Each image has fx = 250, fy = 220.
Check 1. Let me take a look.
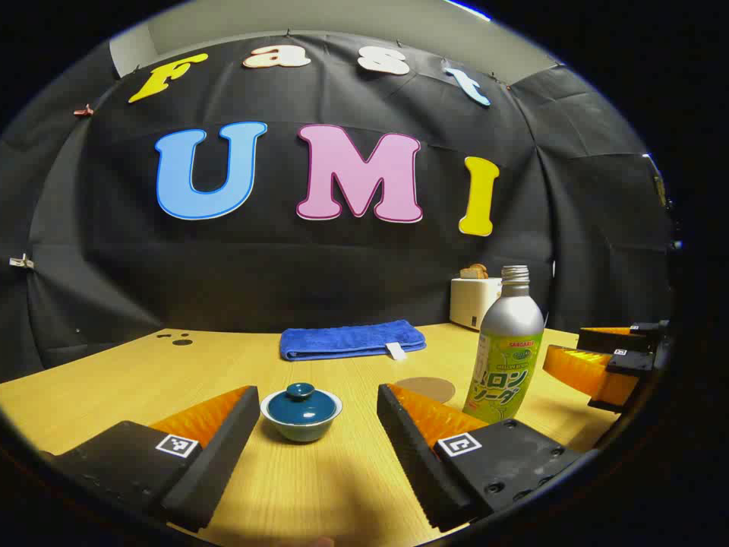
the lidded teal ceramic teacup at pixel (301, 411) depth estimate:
0.18 meters
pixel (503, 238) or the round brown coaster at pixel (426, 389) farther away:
pixel (503, 238)
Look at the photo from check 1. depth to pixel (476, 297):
0.68 meters
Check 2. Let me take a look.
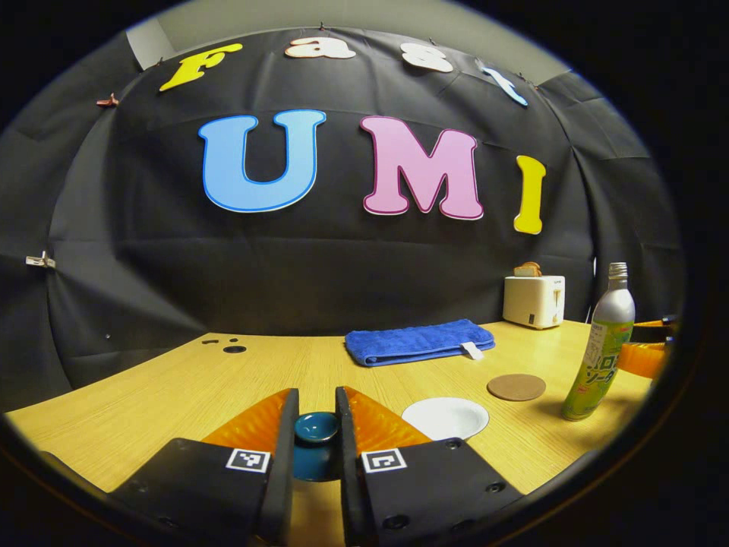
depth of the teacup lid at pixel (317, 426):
0.10 meters
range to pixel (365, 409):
0.11 meters
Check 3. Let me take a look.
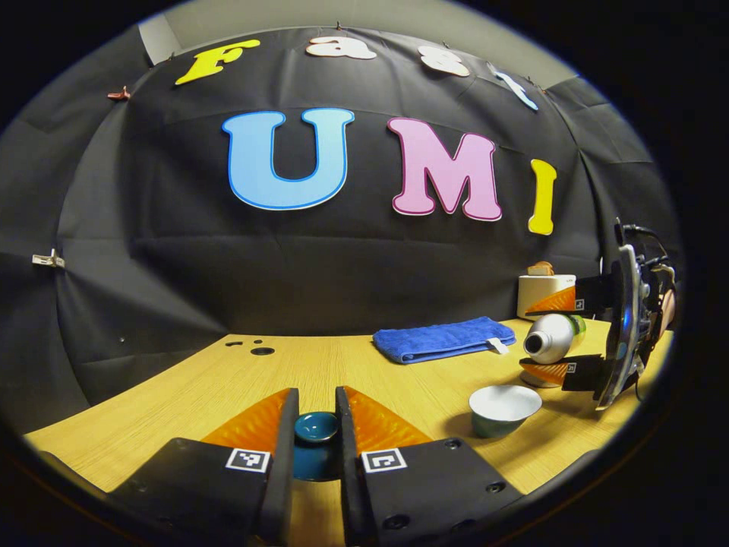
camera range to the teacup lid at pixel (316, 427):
0.10 meters
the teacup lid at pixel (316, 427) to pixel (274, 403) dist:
0.03 meters
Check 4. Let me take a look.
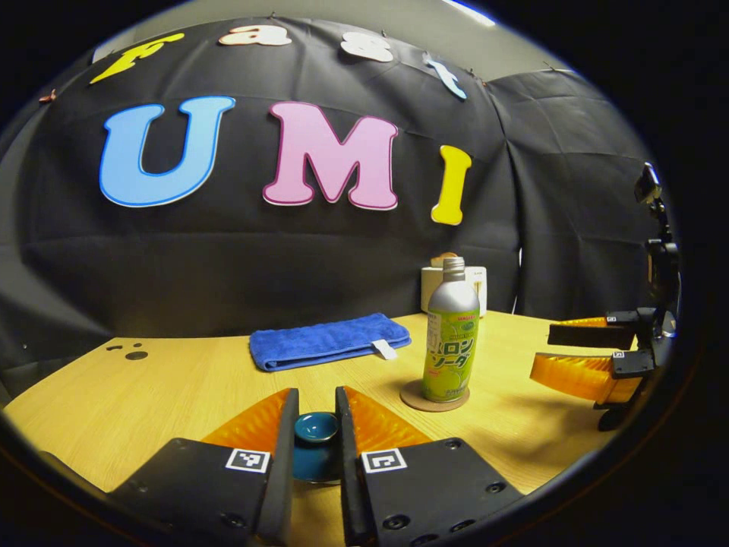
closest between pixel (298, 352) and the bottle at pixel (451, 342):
the bottle at pixel (451, 342)
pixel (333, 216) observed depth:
0.60 meters
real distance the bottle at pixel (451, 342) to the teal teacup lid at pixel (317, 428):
0.18 meters
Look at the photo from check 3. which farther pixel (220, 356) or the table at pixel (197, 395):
pixel (220, 356)
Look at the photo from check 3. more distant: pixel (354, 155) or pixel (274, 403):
pixel (354, 155)
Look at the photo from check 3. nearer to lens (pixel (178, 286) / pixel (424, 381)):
pixel (424, 381)
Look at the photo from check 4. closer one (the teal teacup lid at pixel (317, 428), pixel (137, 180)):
the teal teacup lid at pixel (317, 428)
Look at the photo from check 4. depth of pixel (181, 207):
0.40 meters
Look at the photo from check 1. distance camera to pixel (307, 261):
0.65 meters
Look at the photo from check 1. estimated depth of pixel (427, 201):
0.72 meters
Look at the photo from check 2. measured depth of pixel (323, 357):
0.50 meters
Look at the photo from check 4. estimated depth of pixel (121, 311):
0.36 meters
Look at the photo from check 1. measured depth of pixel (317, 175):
0.60 meters
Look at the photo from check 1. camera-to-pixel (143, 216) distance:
0.46 meters
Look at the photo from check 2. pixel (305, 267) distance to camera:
0.60 meters
